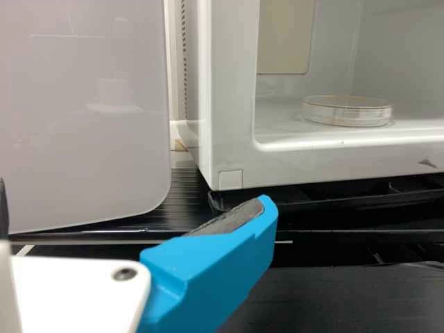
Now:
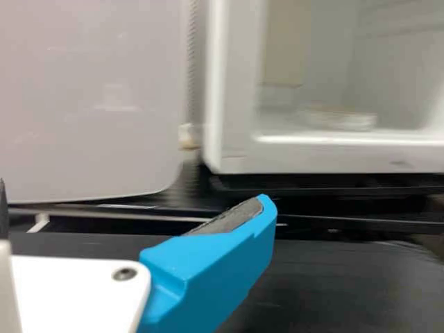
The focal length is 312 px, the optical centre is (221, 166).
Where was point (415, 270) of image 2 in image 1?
out of view
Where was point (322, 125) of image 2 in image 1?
[330, 121]
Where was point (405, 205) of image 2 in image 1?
[430, 210]
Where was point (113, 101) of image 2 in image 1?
[85, 117]
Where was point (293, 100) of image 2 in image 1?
[297, 91]
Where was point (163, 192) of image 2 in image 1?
[154, 212]
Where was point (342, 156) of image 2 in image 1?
[355, 160]
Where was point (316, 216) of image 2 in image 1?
[327, 229]
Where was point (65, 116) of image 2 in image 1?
[32, 139]
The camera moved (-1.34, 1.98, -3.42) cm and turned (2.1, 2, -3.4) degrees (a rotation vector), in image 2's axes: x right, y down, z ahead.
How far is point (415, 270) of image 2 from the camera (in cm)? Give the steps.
Match in image 1: out of view, so can't triangulate
Depth ≈ 21.6 cm
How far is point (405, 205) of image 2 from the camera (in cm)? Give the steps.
Match in image 1: (430, 210)
Lens distortion: small
Without the rotation = (430, 210) rotated by (-2.1, -2, 3.4) degrees = (413, 232)
Shift in y = 232 - 205 = 27 px
Pixels from centre = 232 - 166 = 66 px
Depth = (focal length × move down - pixels from centre × move ahead) / shift = (312 × 1.98 - 66 × (-3.42)) / 27 = (617.76 - (-225.72)) / 27 = 843.48 / 27 = 31.2 cm
